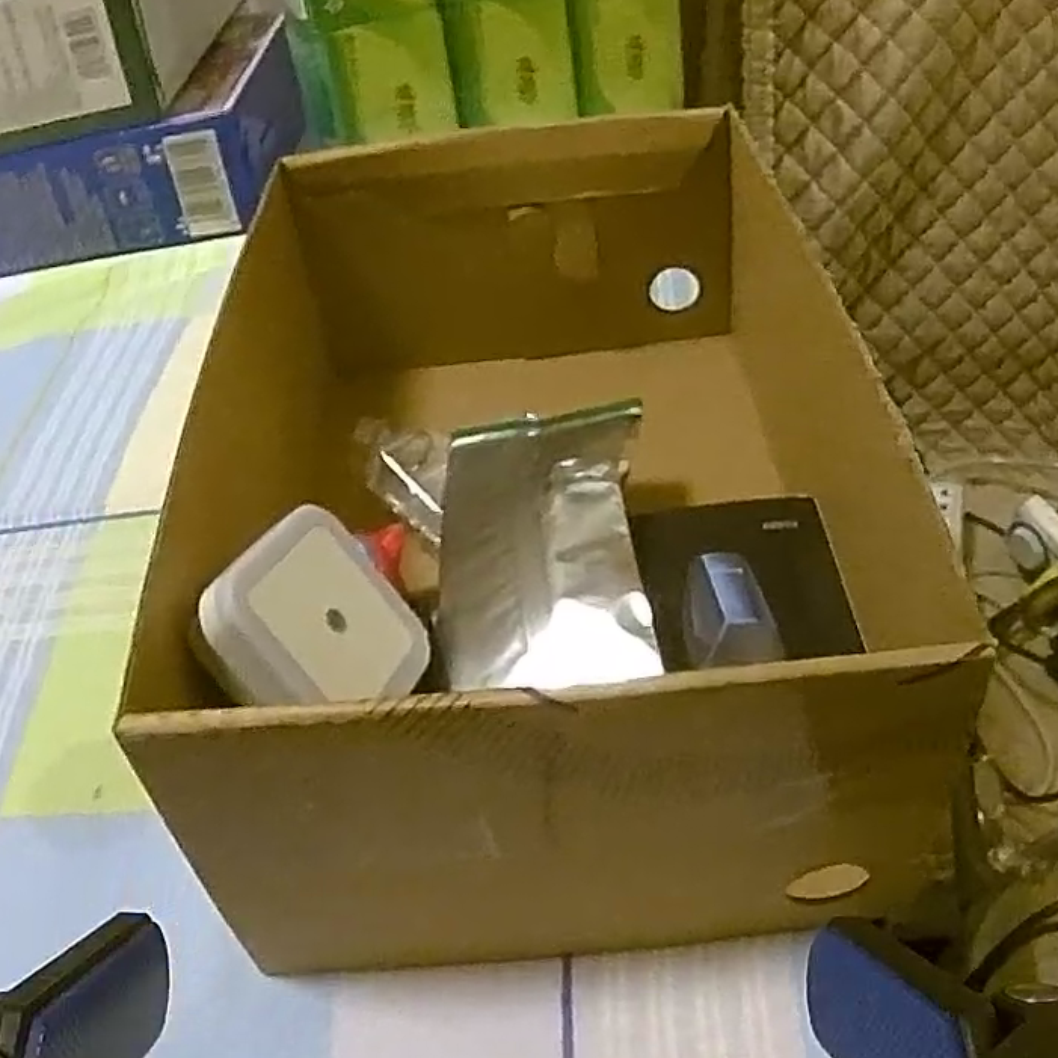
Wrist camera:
Of the box @ (x=455, y=281) and the white case @ (x=304, y=621), the more distant from the viewpoint is the box.
The estimated width of the box @ (x=455, y=281) is 219 millimeters.
